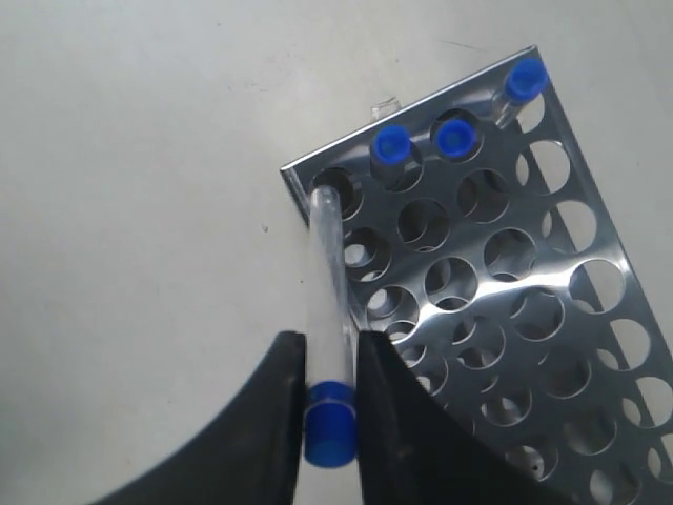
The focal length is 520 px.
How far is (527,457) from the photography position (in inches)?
8.34

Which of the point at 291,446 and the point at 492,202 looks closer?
the point at 291,446

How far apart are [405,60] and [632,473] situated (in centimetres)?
22.1

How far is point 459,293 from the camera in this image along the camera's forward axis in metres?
0.208

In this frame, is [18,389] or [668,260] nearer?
[18,389]

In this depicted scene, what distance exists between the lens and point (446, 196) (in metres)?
0.202

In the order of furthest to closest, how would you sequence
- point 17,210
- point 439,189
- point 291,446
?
1. point 17,210
2. point 439,189
3. point 291,446

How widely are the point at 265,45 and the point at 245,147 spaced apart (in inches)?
2.18

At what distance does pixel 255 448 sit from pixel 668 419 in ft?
0.679

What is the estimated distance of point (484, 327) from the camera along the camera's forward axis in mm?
207

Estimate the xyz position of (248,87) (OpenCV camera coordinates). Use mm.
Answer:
(-46, -77, 279)

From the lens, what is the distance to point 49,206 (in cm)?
27.4

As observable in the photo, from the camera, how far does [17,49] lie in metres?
0.271

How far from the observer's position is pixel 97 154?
0.902 feet

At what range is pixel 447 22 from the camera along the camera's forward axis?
0.285 meters

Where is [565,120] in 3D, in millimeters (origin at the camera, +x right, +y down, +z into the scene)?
(89, -43, 202)

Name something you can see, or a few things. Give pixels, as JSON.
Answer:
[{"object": "tilted tube", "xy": [328, 285]}]

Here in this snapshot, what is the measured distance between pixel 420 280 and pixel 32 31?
236 mm
